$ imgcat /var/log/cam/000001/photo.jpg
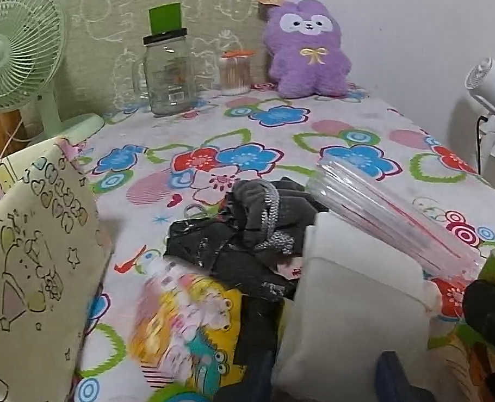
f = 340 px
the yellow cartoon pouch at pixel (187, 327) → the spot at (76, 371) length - 0.09m
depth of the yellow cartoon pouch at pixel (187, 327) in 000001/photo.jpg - 0.14m
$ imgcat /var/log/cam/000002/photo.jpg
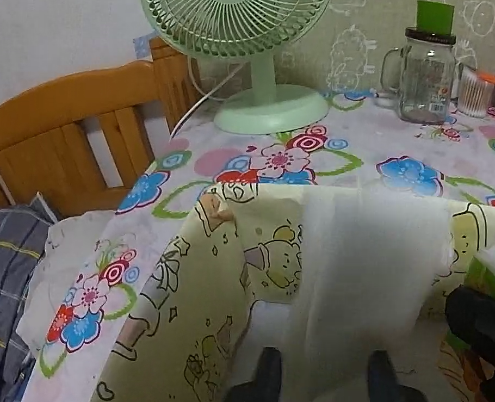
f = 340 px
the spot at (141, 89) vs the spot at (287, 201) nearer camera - the spot at (287, 201)
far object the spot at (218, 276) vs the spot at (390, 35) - the spot at (390, 35)
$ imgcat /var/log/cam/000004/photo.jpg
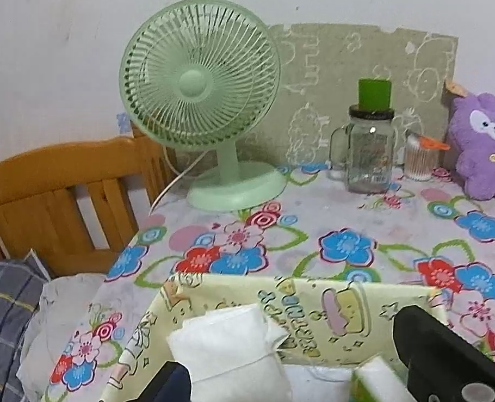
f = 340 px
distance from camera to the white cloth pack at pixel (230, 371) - 0.20m
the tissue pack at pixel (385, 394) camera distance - 0.15m
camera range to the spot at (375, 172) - 0.51m
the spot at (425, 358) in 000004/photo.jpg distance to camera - 0.06m
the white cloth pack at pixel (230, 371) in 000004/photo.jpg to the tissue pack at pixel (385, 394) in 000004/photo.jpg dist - 0.10m
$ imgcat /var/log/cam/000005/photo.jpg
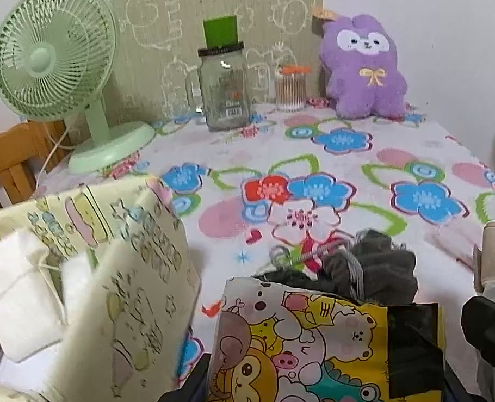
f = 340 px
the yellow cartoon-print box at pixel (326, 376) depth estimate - 0.09m
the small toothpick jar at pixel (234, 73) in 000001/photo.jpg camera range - 0.58m
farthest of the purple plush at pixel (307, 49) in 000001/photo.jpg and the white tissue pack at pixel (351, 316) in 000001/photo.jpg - the purple plush
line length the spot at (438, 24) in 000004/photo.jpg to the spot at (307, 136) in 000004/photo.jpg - 0.35m
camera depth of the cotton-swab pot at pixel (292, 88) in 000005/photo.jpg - 0.57m
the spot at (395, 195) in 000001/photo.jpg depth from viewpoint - 0.17m
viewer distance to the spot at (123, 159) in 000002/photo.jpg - 0.72m
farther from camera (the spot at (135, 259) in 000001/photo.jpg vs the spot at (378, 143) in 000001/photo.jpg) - the spot at (378, 143) in 000001/photo.jpg
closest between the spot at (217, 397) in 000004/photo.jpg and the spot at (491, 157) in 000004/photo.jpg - the spot at (217, 397) in 000004/photo.jpg
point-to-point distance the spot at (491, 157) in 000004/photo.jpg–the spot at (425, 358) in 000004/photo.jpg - 0.56m
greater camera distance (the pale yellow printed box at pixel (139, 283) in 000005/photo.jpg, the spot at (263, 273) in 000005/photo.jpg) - the spot at (263, 273) in 000005/photo.jpg
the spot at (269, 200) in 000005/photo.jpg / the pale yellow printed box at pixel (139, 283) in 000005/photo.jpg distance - 0.20m
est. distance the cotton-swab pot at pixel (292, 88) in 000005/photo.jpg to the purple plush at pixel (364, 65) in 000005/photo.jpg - 0.13m
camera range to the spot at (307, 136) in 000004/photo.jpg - 0.66m
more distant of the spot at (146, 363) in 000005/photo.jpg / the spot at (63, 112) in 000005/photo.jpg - the spot at (63, 112) in 000005/photo.jpg
